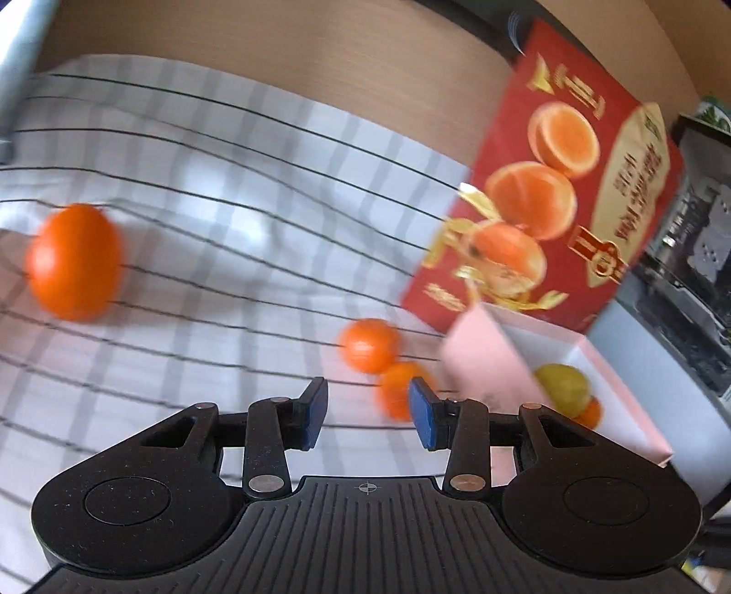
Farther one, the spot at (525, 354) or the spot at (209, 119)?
The spot at (525, 354)
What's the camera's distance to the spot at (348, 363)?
Roughly 26.0 cm
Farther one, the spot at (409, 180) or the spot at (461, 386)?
The spot at (409, 180)
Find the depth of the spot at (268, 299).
Roughly 28.1 cm
